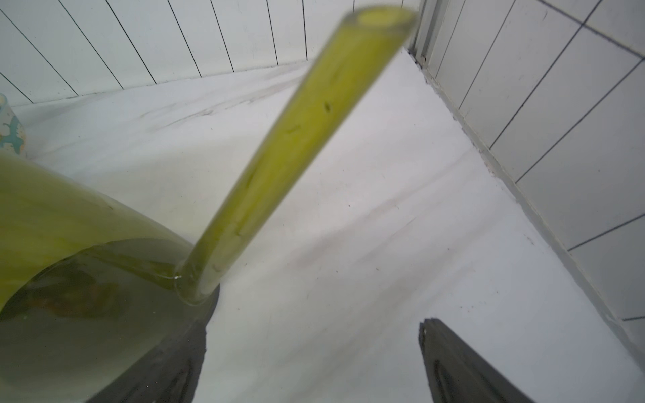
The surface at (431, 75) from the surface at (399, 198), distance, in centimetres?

27.5

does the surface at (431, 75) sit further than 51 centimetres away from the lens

no

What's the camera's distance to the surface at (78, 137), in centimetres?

29.3

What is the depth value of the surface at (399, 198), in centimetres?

21.3

